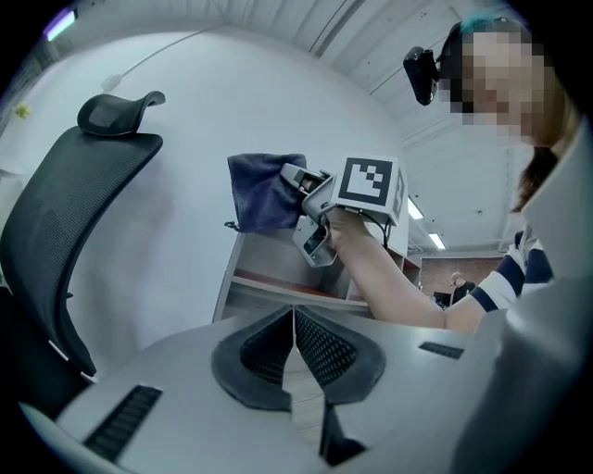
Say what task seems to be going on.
A person seems to be handling a dark cloth with a hand-held gripper, perhaps to wipe or fold it.
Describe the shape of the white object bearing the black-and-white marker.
It is shaped like a cube.
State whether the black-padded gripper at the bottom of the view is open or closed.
The gripper is closed, with its two jaws meeting in the middle.
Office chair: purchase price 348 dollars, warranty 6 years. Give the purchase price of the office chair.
The office chair's purchase price is 348 dollars.
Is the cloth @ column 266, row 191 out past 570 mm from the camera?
nope
